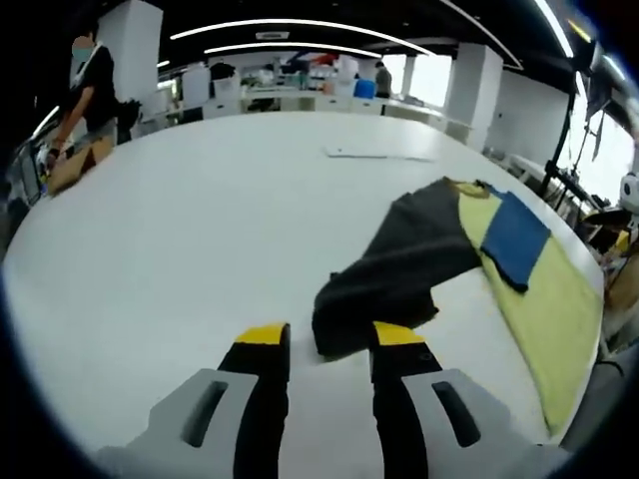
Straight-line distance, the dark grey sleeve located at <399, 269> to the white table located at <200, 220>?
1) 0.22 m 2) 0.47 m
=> 1
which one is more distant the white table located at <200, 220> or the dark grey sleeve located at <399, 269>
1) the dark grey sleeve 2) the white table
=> 2
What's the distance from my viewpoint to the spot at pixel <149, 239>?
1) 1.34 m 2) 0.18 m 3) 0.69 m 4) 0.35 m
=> 2
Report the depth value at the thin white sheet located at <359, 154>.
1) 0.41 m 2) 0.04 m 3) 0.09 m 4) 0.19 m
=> 1
